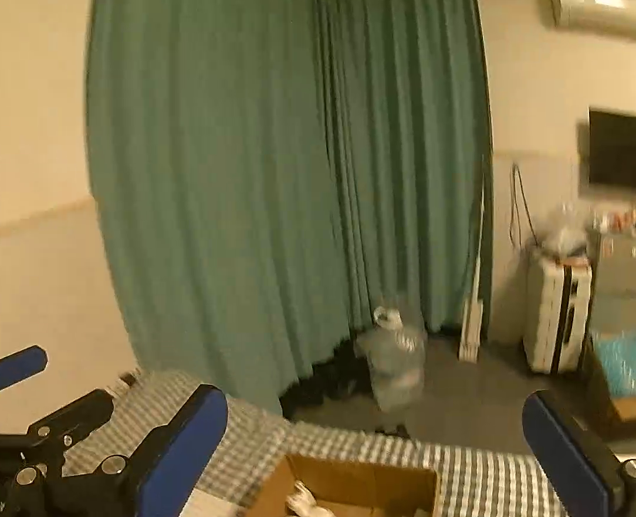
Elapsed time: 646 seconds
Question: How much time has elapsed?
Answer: 646 seconds

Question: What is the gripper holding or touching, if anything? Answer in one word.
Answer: Nothing

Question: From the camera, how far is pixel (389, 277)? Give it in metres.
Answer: 2.3 meters

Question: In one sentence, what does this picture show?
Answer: It shows a room seen past a gripper with blue pads, with green curtains, a checkered cloth, an open cardboard box and a white suitcase.

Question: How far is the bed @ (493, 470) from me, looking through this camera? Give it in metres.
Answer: 0.4 meters

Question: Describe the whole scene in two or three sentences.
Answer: A room with pale walls has long green curtains hanging across the middle of the view. In front is a checkered cloth surface with an open cardboard box on it, and dark gripper parts with blue pads show at the lower edges. Behind it are a clear plastic bag on the floor, a white suitcase with a dark strap, and a dark screen on the right wall.

